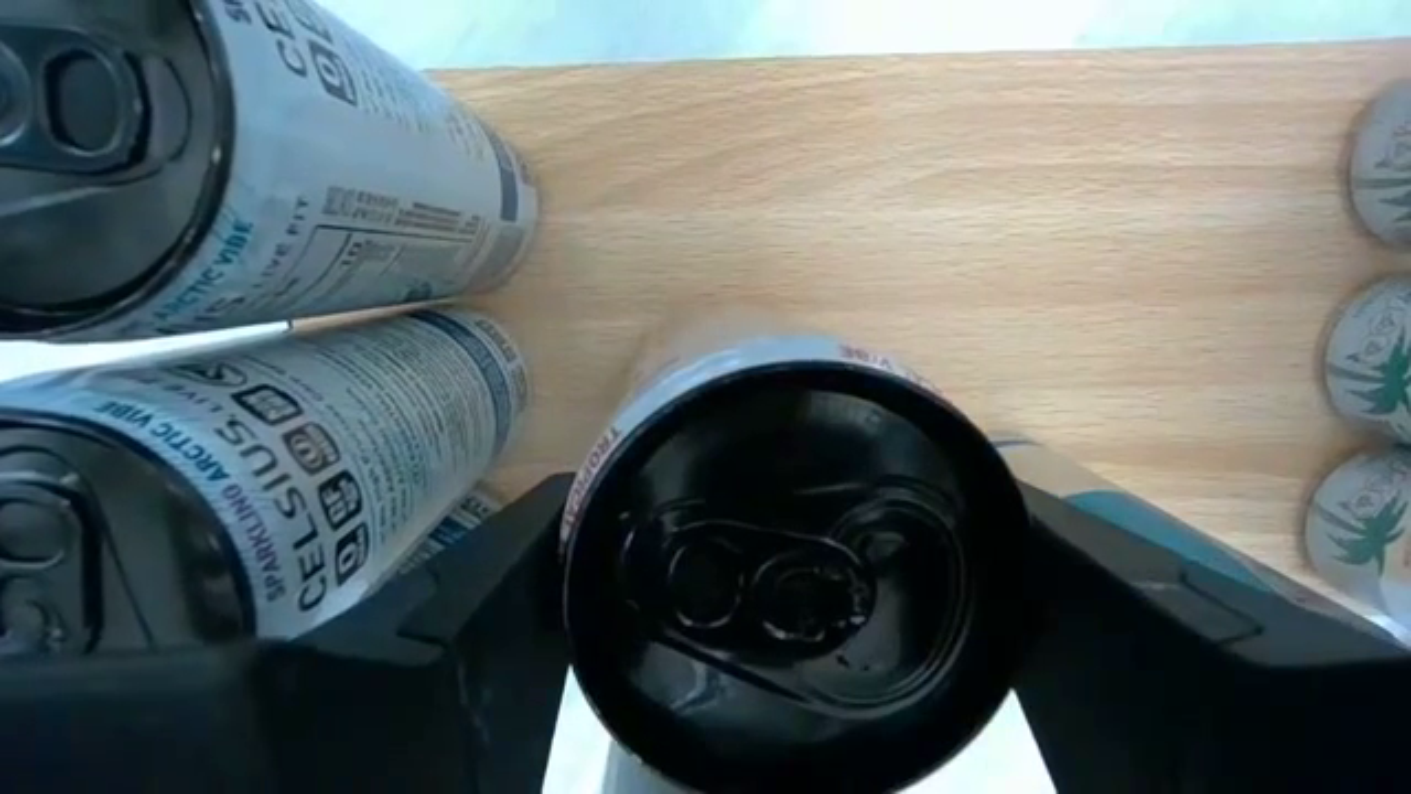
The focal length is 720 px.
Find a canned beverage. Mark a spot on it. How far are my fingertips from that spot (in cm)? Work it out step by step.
Where the fingertips would meet: pixel (774, 521), depth ≈ 10.9 cm
Canned beverage: pixel (796, 517), depth ≈ 8.3 cm
Forward = object depth - fingertip depth = 8.3 - 10.9 = -2.6 cm
Right of the fingertips ≈ 0.0 cm
Down from the fingertips ≈ -0.5 cm
Distance = √(forward² + right² + down²) = √((-2.6)² + 0.0² + (-0.5)²) = 2.6 cm
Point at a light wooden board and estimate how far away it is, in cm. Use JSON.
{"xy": [1054, 221], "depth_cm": 23.1}
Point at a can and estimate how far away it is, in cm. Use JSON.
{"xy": [252, 179], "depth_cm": 8.0}
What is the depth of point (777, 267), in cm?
23.2
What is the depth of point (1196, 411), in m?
0.244
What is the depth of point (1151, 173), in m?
0.230
